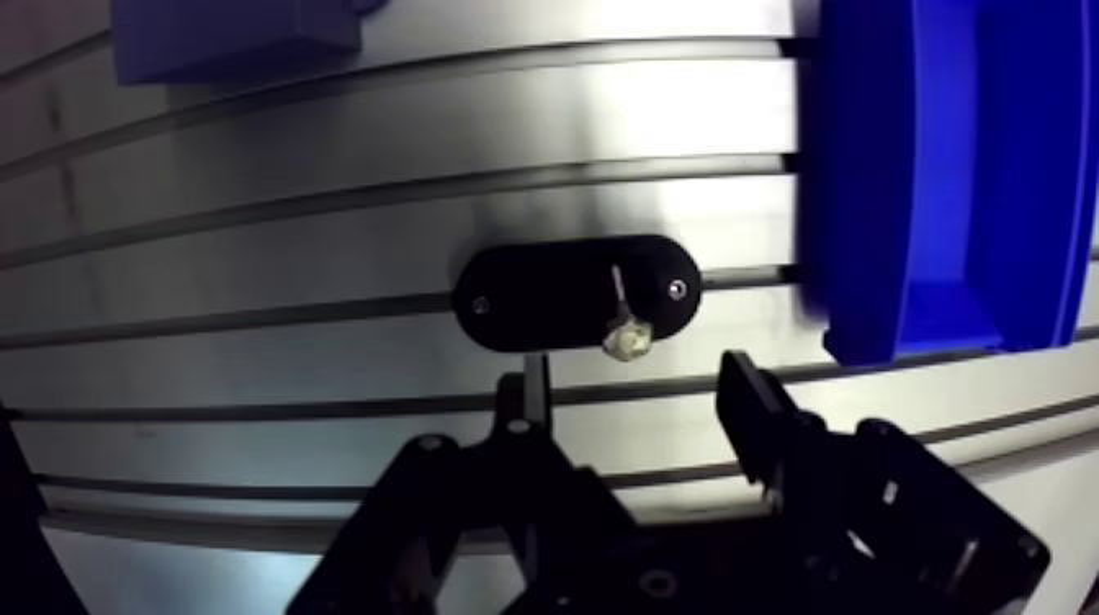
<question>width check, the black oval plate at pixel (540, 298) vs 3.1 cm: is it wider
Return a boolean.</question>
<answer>true</answer>
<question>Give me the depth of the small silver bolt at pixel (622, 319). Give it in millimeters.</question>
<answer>about 220 mm</answer>
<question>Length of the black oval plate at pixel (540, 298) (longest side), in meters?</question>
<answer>about 0.104 m</answer>
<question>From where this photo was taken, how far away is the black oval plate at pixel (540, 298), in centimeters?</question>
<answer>about 25.7 cm</answer>
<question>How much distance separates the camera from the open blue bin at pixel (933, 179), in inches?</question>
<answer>about 9.5 in</answer>
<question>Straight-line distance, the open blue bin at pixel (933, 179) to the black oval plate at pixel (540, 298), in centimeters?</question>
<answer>about 19.2 cm</answer>
